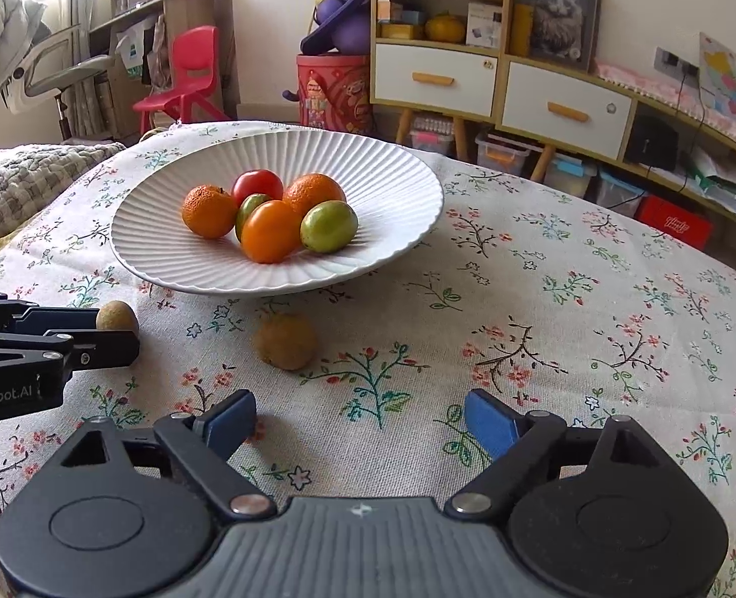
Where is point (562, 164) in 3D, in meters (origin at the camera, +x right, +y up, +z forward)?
(0.590, 0.408, 0.975)

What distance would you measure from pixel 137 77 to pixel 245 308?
199.3 centimetres

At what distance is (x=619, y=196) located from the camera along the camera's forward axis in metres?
0.947

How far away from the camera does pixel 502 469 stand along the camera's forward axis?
0.065m

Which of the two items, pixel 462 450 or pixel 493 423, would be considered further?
pixel 462 450

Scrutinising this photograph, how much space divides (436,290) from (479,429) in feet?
0.355

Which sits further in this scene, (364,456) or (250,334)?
(250,334)

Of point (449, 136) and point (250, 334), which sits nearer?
point (250, 334)

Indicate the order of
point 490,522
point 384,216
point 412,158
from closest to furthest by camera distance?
point 490,522 → point 384,216 → point 412,158

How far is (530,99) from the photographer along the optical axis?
86.0 centimetres

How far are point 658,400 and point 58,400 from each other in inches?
10.91

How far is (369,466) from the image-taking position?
0.134 metres

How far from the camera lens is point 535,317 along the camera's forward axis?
0.201 meters

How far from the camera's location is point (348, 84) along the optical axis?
42.09 inches

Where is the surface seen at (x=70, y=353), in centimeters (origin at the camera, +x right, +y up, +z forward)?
(-11.9, -2.1, 11.5)

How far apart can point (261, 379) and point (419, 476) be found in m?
0.083

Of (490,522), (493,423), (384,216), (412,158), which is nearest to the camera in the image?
(490,522)

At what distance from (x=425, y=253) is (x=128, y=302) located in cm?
19.0

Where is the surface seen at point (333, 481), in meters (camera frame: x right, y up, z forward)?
(-0.013, -0.069, 0.130)

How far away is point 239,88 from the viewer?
4.850ft

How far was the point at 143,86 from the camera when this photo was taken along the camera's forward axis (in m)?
1.488

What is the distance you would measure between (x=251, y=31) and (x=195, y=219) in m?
1.579

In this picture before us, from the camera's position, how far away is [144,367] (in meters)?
0.164
